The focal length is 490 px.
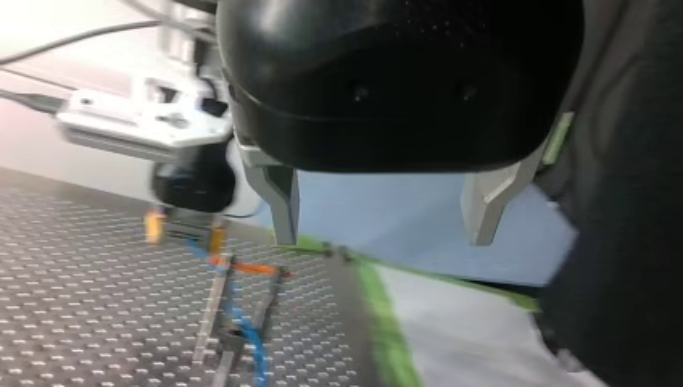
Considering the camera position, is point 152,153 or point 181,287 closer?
point 152,153

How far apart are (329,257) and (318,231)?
0.09 metres

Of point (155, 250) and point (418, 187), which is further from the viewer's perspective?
point (418, 187)

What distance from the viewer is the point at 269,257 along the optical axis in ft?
2.10

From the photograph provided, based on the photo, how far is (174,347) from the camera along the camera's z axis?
1.367ft

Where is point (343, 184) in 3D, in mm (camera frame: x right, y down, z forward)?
(-6, -45, 902)

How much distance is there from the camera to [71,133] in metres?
0.31

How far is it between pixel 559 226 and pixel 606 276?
1.202 ft

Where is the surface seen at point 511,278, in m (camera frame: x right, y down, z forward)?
(0.284, 0.120, 0.848)

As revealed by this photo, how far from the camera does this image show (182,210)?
1.433 ft

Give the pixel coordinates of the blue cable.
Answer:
(245,331)

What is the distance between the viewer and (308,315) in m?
0.53

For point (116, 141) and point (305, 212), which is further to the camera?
point (305, 212)

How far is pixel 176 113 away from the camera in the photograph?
0.32 metres

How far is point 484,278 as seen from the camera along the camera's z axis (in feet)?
2.72

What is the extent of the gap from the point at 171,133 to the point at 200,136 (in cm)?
1.8

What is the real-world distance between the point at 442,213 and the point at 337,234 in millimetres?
258

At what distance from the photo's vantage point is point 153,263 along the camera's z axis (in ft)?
1.75
